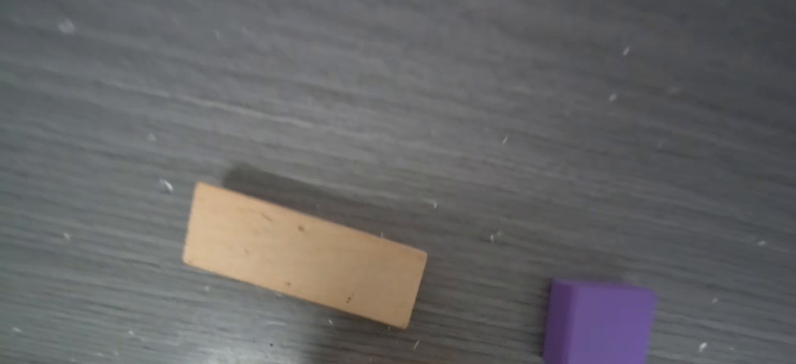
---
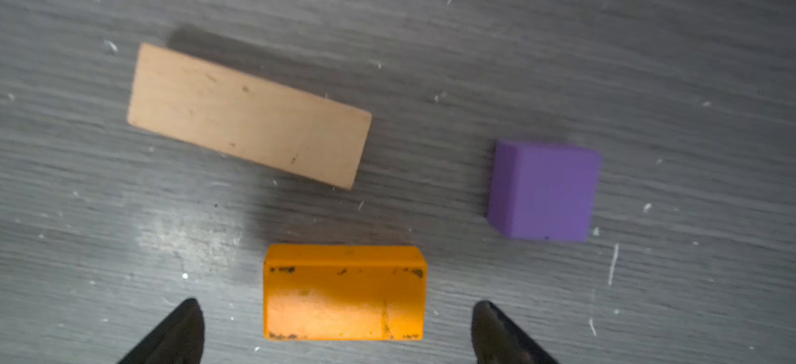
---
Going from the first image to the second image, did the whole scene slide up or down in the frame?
up
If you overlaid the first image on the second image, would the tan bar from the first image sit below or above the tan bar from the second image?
below
